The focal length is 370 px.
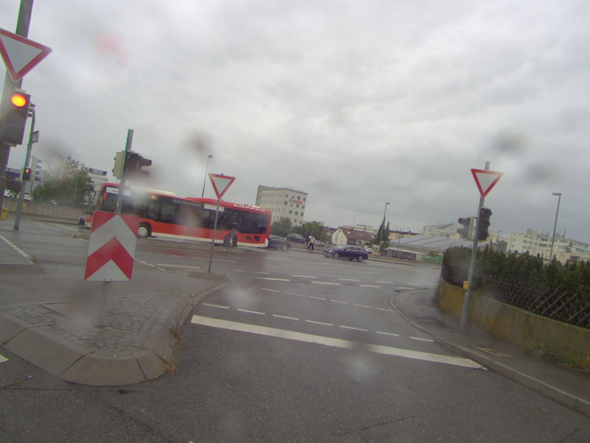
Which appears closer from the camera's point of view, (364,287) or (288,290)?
(288,290)

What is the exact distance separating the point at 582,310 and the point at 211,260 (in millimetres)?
13955

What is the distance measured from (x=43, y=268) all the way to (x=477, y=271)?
11.2 m

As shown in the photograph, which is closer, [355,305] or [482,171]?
[482,171]

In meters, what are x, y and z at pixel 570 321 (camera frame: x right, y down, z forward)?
(5.31, 1.86, 6.91)

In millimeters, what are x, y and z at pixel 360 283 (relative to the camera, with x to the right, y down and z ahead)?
(3233, 2915, 18168)

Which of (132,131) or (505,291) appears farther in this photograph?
(505,291)

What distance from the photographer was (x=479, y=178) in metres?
9.67

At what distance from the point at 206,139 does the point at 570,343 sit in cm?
1001

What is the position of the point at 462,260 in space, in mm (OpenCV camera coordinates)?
(5464, 1215, 11860)

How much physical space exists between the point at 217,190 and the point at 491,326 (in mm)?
8335

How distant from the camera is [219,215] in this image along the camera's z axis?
2900 centimetres

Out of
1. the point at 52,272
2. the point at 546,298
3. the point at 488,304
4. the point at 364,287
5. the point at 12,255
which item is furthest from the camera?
the point at 364,287

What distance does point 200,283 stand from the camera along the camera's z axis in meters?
10.1

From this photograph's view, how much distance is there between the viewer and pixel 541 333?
731 cm

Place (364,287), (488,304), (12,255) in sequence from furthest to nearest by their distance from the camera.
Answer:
(364,287) > (12,255) > (488,304)

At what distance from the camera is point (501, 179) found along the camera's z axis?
9.58 metres

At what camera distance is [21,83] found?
6477 millimetres

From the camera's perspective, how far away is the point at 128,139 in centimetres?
847

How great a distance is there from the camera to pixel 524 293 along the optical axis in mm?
8032

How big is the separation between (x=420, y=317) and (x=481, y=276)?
2027 millimetres

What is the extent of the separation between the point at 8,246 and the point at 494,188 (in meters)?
14.1

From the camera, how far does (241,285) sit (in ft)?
35.5
